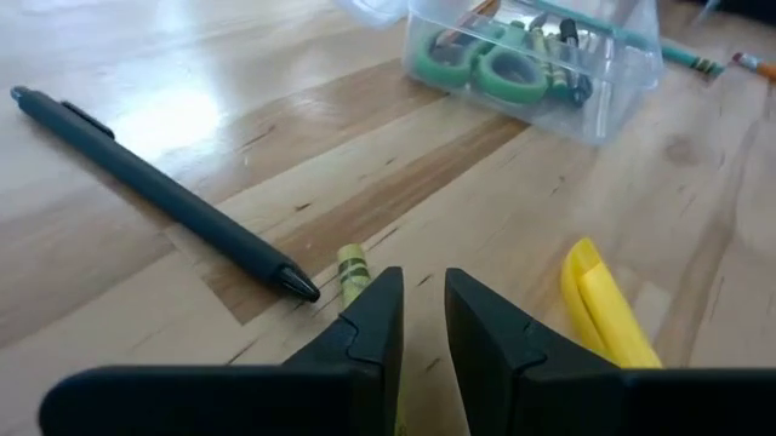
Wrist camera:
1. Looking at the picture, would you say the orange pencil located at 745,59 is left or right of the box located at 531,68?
Right
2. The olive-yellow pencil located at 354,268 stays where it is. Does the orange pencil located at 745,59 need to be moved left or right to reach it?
Left
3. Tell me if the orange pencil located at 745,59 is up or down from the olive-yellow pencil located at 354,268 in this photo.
Up
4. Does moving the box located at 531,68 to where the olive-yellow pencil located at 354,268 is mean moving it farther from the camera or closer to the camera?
Closer
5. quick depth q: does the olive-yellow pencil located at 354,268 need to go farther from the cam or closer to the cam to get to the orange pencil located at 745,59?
Farther
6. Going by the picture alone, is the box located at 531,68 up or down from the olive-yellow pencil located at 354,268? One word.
Up
